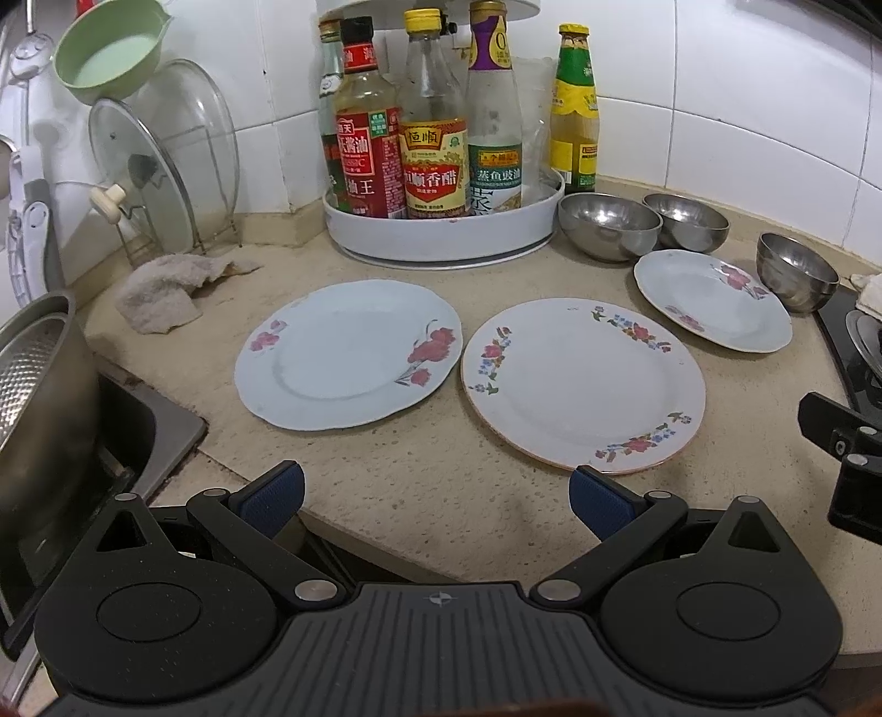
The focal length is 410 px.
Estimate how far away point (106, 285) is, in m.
0.482
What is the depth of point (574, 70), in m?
0.384
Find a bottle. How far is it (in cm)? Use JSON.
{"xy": [365, 105], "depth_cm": 30.8}
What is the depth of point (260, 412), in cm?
25.1
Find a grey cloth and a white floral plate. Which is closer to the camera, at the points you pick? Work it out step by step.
Grey cloth: at (154, 302), depth ~ 37.0 cm
White floral plate: at (350, 354), depth ~ 30.4 cm
Compare the depths: 30.4 < 37.0
Answer: white floral plate
